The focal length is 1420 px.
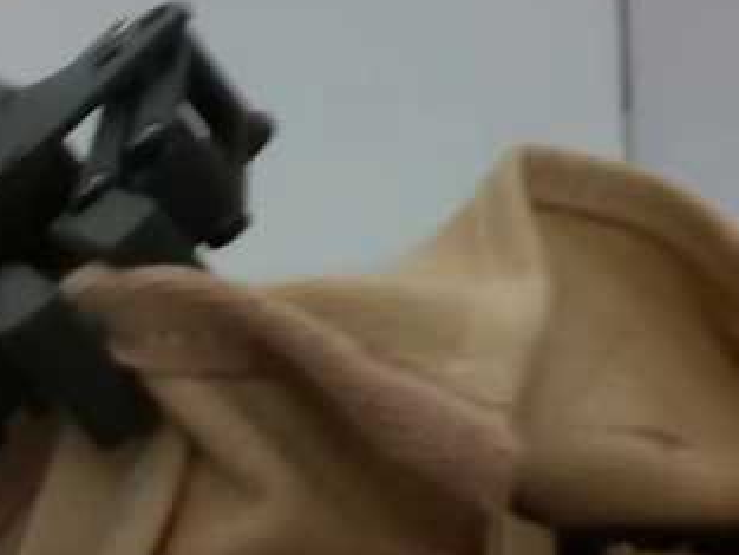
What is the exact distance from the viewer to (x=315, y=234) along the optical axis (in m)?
0.85

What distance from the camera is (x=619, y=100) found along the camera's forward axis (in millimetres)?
871

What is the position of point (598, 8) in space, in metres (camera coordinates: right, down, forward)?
(0.135, -0.159, 0.840)

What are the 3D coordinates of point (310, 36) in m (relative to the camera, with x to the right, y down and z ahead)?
(-0.033, -0.136, 0.797)

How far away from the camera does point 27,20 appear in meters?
0.75

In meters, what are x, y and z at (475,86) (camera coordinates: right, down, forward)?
(0.063, -0.113, 0.838)

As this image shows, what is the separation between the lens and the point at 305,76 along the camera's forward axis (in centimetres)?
80.5

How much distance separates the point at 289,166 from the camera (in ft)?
2.70

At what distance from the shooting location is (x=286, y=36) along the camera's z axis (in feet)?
2.60

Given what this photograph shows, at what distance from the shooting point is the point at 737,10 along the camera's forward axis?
0.77 meters

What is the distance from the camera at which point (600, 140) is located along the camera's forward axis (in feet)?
2.88

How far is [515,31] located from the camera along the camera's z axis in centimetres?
83.1
